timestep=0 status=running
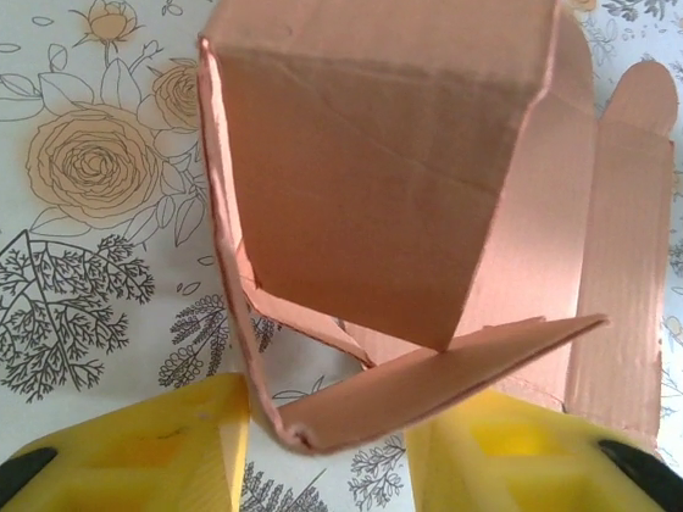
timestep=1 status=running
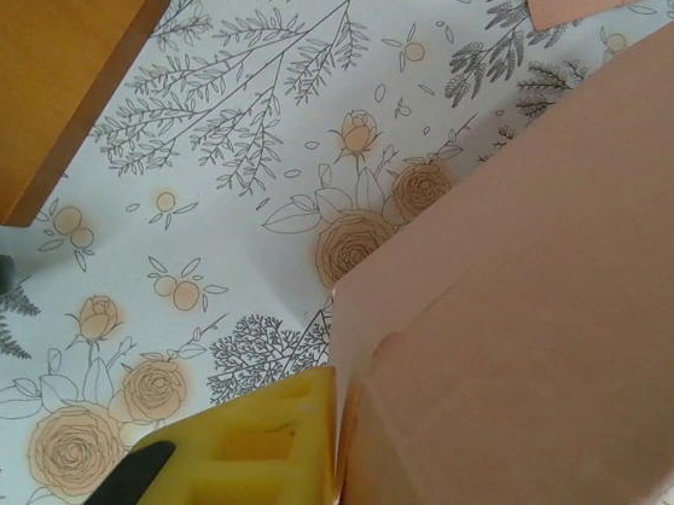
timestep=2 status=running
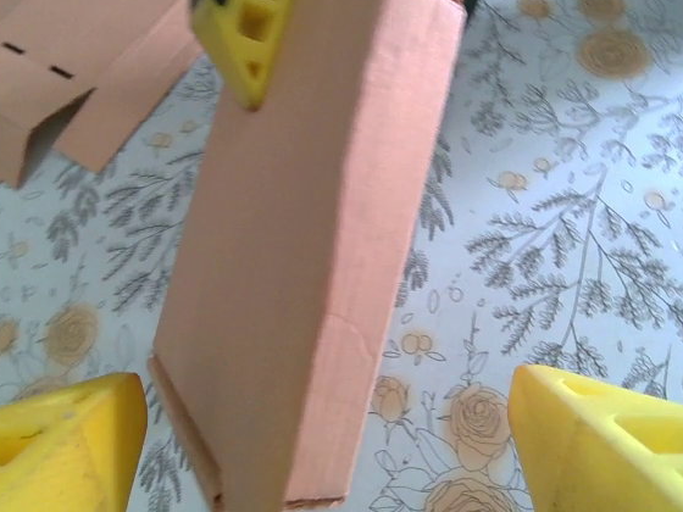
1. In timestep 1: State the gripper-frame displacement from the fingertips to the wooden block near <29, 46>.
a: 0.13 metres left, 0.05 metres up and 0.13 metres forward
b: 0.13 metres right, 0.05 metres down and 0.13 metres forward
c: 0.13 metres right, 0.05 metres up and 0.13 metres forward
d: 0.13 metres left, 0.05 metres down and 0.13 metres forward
a
